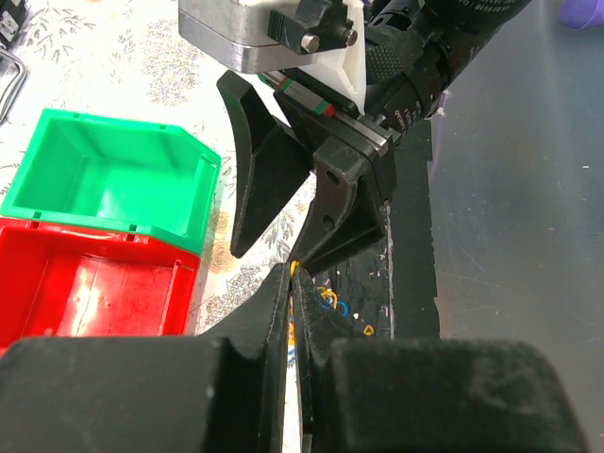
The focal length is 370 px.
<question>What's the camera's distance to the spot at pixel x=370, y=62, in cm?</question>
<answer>18cm.</answer>
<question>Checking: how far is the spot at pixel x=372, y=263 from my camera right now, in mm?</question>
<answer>436mm.</answer>
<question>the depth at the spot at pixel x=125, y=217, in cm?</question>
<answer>42cm.</answer>
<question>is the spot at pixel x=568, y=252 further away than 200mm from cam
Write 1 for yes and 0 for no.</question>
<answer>1</answer>
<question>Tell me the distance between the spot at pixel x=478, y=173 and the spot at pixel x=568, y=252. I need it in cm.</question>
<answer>15cm.</answer>
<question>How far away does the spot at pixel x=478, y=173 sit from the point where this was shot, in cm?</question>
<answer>49cm.</answer>
